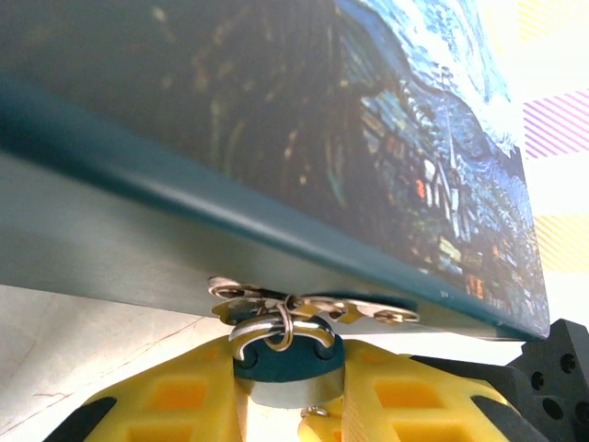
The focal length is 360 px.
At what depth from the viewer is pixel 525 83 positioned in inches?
21.67

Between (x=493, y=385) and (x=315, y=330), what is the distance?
80 mm

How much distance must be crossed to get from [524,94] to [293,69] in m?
0.65

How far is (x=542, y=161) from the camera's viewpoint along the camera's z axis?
544 mm

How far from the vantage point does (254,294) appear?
2.70 inches

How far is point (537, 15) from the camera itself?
53.3 cm

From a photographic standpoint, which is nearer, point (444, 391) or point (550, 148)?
point (444, 391)

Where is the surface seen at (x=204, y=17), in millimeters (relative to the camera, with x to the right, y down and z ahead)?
(-9, -22, 39)

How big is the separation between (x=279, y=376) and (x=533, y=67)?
2.148 ft

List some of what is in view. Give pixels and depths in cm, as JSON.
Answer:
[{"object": "starry-night box", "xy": [276, 120], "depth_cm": 4.3}, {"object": "metal hasp", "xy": [308, 306], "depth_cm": 6.8}, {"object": "tiny padlock", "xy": [283, 366], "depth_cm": 7.5}]

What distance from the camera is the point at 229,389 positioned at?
0.215 ft

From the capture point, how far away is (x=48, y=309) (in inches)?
3.85

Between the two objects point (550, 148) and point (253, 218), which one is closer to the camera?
point (253, 218)

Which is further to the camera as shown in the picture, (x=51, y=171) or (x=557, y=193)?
(x=557, y=193)

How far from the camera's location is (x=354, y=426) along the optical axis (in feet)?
0.21

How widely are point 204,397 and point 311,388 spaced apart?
2.3 cm

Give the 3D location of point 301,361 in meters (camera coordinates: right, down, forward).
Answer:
(0.003, 0.029, 0.076)

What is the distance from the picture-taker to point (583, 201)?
0.51 m
